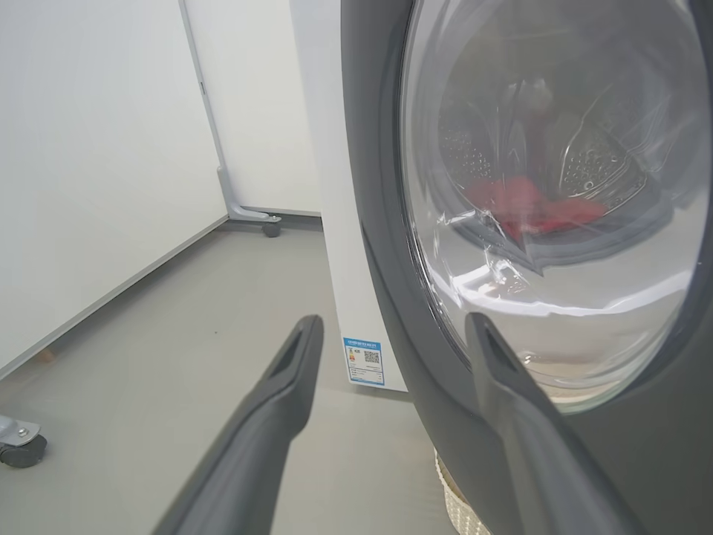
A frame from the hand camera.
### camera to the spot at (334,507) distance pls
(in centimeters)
44.8 centimeters

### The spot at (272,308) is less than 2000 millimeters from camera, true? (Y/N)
Y

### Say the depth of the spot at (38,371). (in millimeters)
587 millimeters

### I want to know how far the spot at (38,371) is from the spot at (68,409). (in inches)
4.3 inches

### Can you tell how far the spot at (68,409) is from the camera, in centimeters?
53.5 centimeters

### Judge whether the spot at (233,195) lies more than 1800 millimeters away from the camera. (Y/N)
N

